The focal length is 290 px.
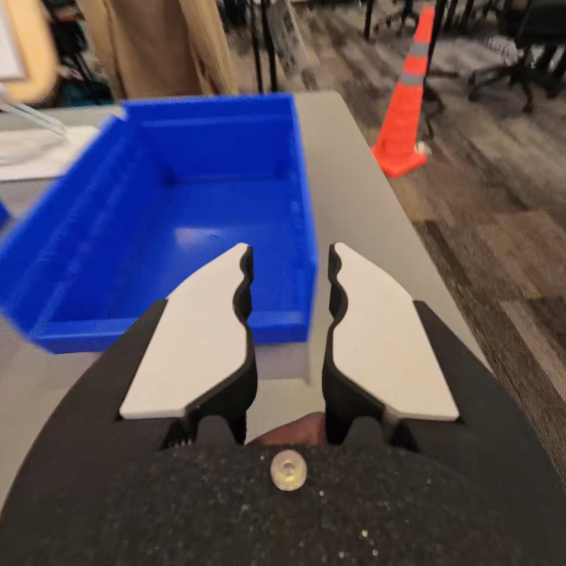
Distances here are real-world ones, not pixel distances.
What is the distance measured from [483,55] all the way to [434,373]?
4.191 metres

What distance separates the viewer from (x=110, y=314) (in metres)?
0.287

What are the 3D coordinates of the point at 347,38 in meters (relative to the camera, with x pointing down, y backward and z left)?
(-3.097, -3.479, -0.828)

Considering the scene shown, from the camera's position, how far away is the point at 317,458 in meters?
0.052

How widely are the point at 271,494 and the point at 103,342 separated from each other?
0.718ft

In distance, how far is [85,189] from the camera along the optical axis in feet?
0.920

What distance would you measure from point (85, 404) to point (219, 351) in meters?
0.030

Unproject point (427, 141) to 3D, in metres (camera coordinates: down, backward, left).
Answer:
(-0.954, -1.863, -0.971)

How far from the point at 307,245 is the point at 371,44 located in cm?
429.8

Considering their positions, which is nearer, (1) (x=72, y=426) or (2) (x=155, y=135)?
(1) (x=72, y=426)

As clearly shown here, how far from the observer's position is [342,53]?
3.111 metres

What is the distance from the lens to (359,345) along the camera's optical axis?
0.078m

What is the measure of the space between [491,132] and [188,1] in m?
1.969

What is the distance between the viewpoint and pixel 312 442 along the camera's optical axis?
0.207m

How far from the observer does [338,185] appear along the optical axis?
398 millimetres

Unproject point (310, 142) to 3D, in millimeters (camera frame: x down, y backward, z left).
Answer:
(-238, -474, -48)

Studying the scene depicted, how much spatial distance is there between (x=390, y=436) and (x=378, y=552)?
2.6cm

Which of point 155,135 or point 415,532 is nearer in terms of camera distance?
point 415,532

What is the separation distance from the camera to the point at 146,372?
72 mm

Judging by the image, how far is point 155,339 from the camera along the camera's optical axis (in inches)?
3.16

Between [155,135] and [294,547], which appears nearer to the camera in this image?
[294,547]
